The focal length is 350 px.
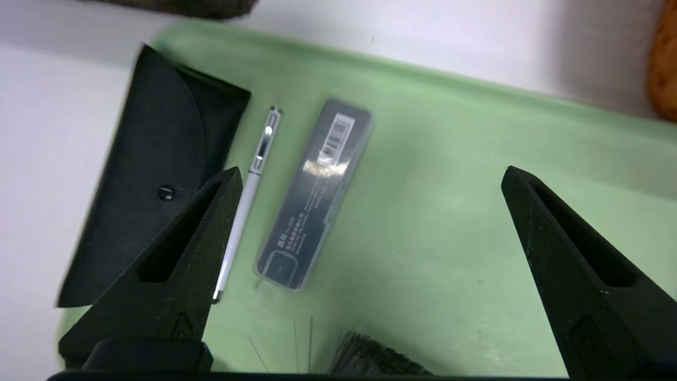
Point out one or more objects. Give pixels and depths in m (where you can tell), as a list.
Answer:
- pouch [142, 174]: 0.211 m
- orange basket [664, 68]

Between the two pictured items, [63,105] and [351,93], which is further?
[63,105]

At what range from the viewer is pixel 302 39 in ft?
0.814

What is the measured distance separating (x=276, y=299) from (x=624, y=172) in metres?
0.239

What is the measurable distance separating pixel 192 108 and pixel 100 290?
0.412ft

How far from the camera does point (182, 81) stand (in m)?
0.214

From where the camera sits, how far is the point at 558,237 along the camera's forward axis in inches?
3.60

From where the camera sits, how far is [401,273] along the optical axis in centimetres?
22.7

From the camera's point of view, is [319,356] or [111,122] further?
[111,122]

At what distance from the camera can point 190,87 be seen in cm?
22.1

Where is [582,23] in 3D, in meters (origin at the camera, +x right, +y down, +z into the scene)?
(0.164, -0.117, 0.233)

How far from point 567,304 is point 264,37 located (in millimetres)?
243

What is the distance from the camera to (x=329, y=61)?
244 mm

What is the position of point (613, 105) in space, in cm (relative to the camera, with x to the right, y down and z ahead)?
(17.5, -5.7, 21.9)

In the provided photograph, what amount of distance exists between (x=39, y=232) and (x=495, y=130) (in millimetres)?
337

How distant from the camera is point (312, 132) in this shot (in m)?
0.227

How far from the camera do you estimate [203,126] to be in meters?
0.219

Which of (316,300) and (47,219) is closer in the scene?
(316,300)
